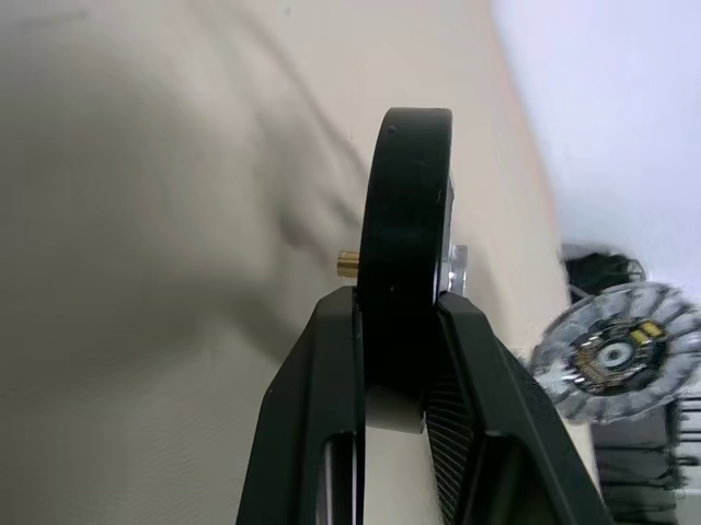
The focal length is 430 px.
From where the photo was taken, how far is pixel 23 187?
0.077 metres

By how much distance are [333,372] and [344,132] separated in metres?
0.123

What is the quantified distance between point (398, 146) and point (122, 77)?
0.064 metres

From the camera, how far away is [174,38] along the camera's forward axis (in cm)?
10.8

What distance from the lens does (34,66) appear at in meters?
0.081

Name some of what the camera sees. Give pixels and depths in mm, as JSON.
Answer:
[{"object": "rotor", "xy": [406, 252], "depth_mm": 81}]

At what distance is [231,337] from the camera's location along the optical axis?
4.15 inches

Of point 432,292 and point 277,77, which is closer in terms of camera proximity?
point 432,292

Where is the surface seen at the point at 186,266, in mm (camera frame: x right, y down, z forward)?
(-38, 0, 100)

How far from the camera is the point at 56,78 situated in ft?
0.275

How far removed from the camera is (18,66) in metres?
0.079

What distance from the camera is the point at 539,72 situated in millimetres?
582

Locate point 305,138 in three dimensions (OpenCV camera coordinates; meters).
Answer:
(-0.016, -0.044, 0.147)

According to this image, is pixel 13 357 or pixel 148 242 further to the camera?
pixel 148 242

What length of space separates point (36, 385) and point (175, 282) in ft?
0.106

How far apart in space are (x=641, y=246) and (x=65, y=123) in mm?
996

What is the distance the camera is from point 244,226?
11.8 cm

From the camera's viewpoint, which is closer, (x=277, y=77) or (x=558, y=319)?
(x=277, y=77)
